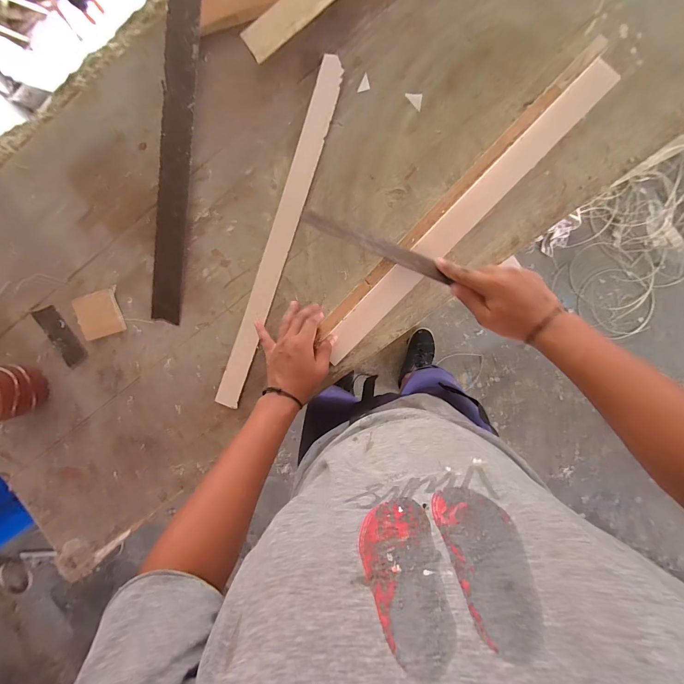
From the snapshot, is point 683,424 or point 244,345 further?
point 244,345

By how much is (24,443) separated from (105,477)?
176mm

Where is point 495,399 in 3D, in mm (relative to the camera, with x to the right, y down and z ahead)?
(597, 222, 1292)

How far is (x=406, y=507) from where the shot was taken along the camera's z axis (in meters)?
0.258

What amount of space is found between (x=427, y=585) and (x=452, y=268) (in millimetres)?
340

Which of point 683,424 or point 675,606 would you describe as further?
point 683,424

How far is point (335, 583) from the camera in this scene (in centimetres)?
20.0

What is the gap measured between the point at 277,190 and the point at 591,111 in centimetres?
45.8

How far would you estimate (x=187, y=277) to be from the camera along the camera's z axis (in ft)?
1.755

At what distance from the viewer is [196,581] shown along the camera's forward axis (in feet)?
0.975

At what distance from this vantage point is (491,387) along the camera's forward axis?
128.8 centimetres

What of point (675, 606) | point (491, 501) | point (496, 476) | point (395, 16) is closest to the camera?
point (675, 606)

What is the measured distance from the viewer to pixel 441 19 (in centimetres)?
47.1

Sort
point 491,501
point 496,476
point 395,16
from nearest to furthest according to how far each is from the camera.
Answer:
point 491,501
point 496,476
point 395,16

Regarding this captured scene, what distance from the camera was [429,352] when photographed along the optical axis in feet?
4.116

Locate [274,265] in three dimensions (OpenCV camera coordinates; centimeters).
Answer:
(-10.6, -12.0, 52.0)

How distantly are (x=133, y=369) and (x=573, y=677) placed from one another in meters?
0.620

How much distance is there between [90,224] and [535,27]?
73.3 cm

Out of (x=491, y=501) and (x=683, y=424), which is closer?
(x=491, y=501)

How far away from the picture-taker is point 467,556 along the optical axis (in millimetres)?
206

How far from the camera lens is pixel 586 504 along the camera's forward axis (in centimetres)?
131.5

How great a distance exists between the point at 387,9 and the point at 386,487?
0.628 metres

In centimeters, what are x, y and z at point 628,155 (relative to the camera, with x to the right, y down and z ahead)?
(39.8, -25.9, 46.1)
